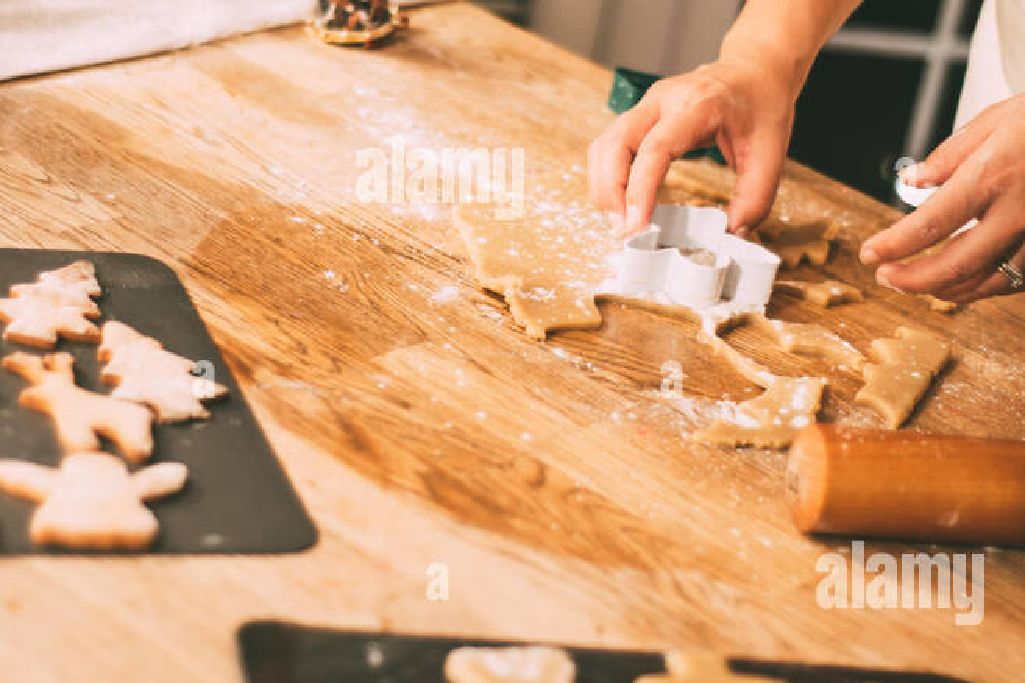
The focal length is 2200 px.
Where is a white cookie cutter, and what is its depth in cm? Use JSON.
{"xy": [695, 262], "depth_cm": 118.1}
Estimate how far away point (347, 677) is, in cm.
89.0
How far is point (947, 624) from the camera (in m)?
0.982
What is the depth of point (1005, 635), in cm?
98.0
